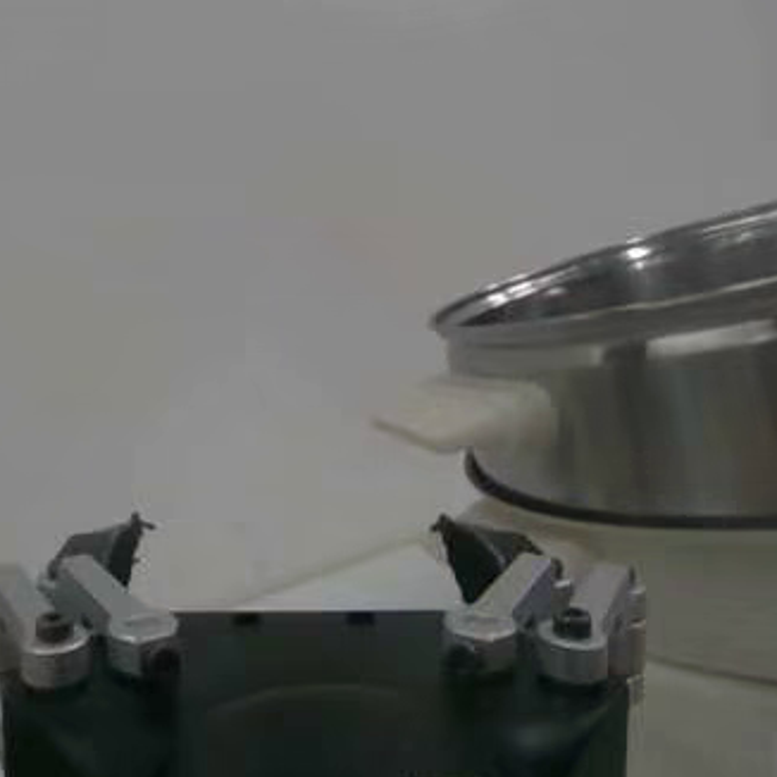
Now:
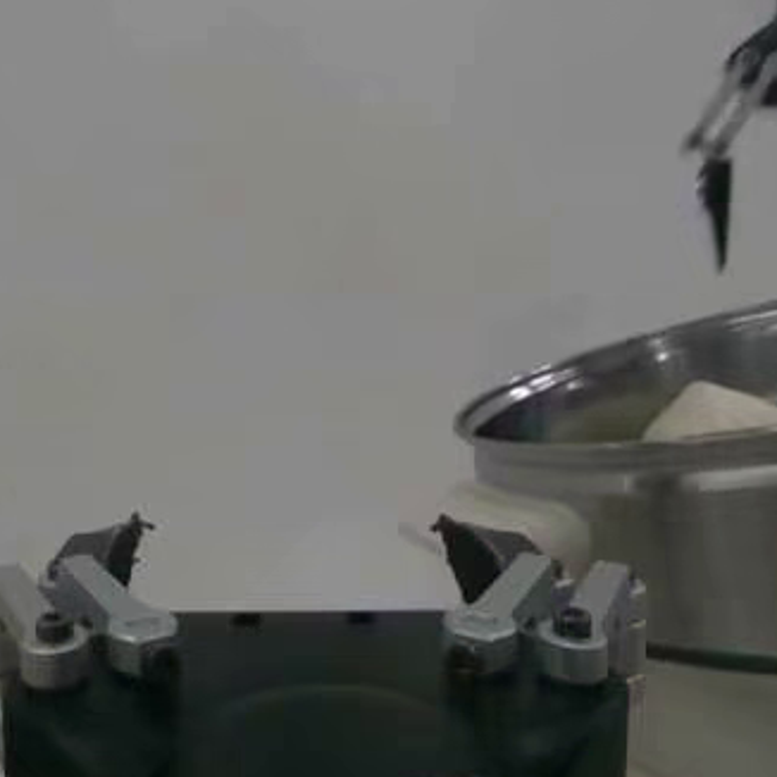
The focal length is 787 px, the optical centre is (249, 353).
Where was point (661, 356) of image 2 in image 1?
[636, 265]
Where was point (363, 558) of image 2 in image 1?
[341, 481]
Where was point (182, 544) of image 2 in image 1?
[162, 467]
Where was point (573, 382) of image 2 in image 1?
[550, 290]
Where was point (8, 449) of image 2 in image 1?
out of view
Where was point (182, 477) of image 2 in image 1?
[162, 401]
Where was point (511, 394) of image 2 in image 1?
[488, 300]
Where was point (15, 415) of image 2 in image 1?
out of view
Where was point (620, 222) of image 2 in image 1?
[599, 147]
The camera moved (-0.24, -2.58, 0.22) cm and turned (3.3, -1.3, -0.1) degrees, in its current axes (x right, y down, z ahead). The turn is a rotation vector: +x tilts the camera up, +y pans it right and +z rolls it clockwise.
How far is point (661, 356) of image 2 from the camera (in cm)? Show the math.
In image 1: (636, 265)
Lens distortion: small
Without the rotation = (636, 265) rotated by (-3.3, 1.3, 0.1) degrees = (657, 311)
Disparity in y = 311 − 356 = -45 px
Pixels from centre = 311 − 353 = -42 px
Depth = (focal length × move down − pixels from centre × move ahead) ÷ disparity = (787 × (-2.58) − (-42) × 0.22) ÷ (-45) = (-2030.46 − (-9.24)) ÷ (-45) = -2021.22 ÷ (-45) = 44.9 cm
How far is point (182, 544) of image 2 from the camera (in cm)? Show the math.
In image 1: (162, 467)
Lens distortion: small
Without the rotation = (162, 467) rotated by (-3.3, 1.3, 0.1) degrees = (179, 513)
Disparity in y = 513 − 544 = -31 px
Pixels from centre = 513 − 353 = 160 px
Depth = (focal length × move down − pixels from centre × move ahead) ÷ disparity = (787 × (-2.58) − 160 × 0.22) ÷ (-31) = (-2030.46 − 35.2) ÷ (-31) = -2065.66 ÷ (-31) = 66.6 cm
